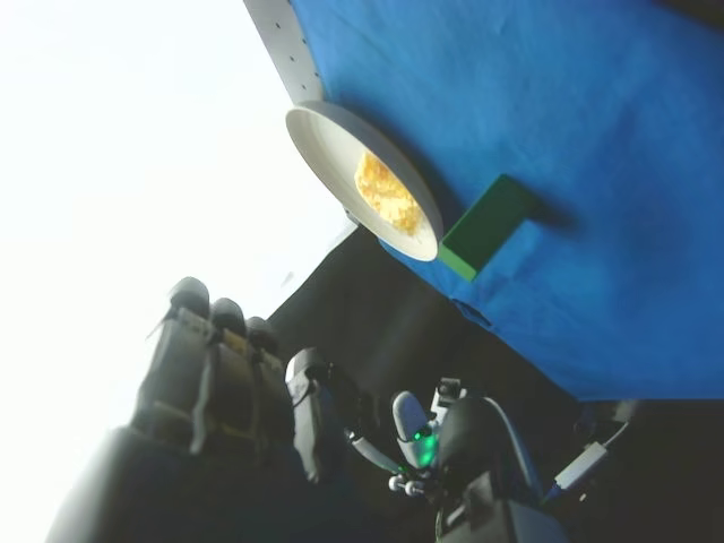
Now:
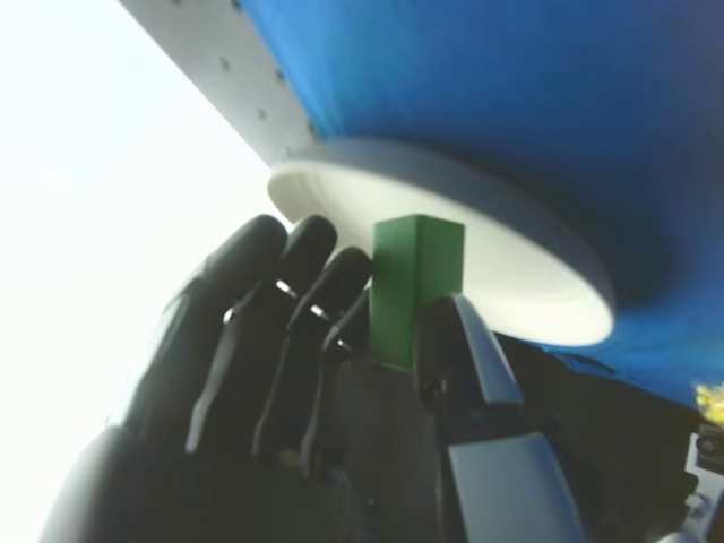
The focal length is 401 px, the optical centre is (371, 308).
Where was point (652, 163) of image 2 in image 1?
[448, 164]
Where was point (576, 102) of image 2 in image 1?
[418, 126]
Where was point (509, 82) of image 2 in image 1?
[395, 109]
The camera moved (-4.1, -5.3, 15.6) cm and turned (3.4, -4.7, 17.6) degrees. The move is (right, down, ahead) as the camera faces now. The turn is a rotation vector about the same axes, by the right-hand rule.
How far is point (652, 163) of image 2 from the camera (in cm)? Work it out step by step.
Match in image 1: (448, 164)
Lens distortion: too large to triangulate
Estimated depth ≈ 11.6 cm
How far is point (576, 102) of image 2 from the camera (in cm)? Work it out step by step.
Match in image 1: (418, 126)
Lens distortion: too large to triangulate
Estimated depth ≈ 10.7 cm
